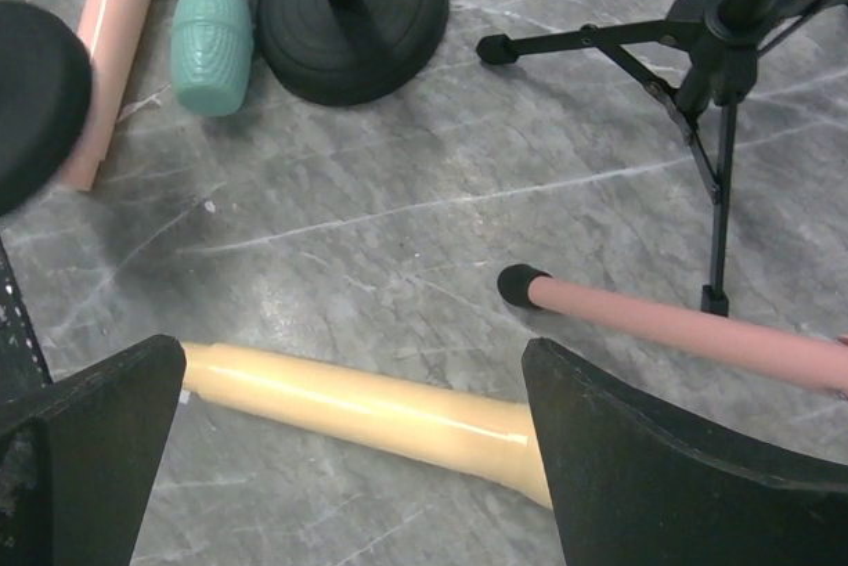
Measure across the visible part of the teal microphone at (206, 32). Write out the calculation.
True span ≈ 4.1 cm
Edge pixels: (172, 32), (251, 32)
Span in the image = 251 - 172 = 79 px
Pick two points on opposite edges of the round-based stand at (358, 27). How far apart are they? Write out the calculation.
True span ≈ 10.5 cm
Edge pixels: (257, 27), (444, 27)
Span in the image = 444 - 257 = 187 px
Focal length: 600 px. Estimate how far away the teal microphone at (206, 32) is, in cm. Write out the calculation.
Depth = focal length · true span / span in the image = 600 · 4.1 / 79 = 31.1 cm
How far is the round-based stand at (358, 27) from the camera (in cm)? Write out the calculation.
Depth = focal length · true span / span in the image = 600 · 10.5 / 187 = 33.7 cm
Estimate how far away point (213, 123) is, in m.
0.352
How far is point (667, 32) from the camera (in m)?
0.224
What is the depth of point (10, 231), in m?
0.376
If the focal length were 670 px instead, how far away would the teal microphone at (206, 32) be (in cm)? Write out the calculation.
Depth = focal length · true span / span in the image = 670 · 4.1 / 79 = 34.8 cm
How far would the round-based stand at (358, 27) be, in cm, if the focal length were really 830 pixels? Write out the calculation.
Depth = focal length · true span / span in the image = 830 · 10.5 / 187 = 46.6 cm
